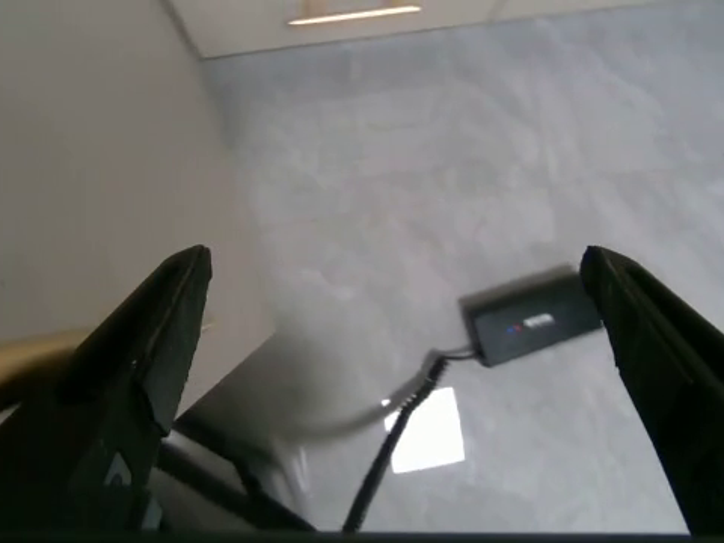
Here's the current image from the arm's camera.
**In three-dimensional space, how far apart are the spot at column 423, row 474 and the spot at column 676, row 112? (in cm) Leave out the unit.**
76.3

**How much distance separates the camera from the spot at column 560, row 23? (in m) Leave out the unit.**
0.833

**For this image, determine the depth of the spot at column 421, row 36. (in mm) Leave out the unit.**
809

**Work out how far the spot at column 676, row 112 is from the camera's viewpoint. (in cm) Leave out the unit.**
85.7

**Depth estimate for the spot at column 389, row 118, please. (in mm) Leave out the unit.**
815

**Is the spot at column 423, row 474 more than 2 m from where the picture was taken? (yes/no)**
no

